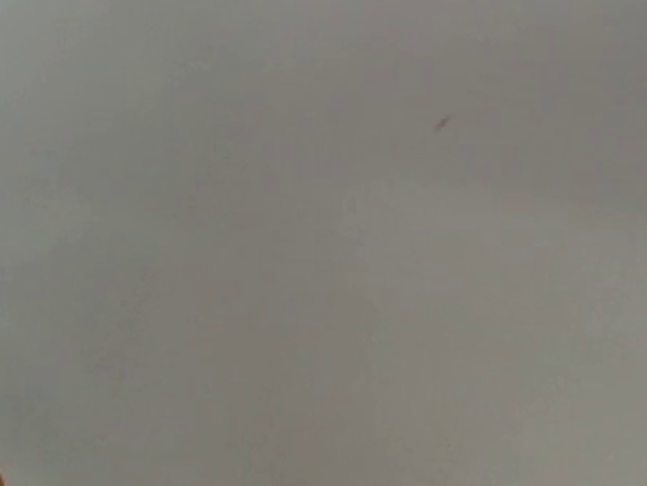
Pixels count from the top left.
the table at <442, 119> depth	278 mm.
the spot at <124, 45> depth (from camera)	376 mm.
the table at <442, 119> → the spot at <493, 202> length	36 mm.
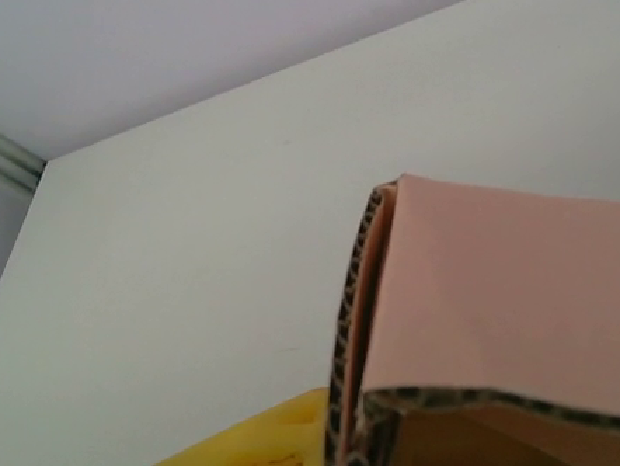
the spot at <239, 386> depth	350 mm.
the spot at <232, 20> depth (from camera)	502 mm.
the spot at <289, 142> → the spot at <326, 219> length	91 mm.
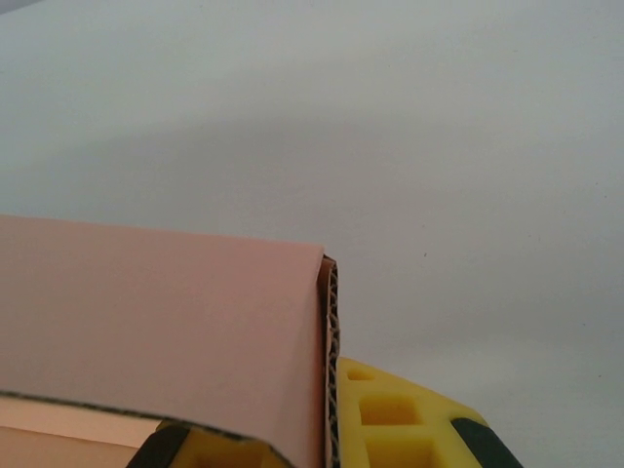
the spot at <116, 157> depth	271 mm.
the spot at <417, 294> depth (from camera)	190 mm.
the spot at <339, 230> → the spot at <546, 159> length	116 mm.
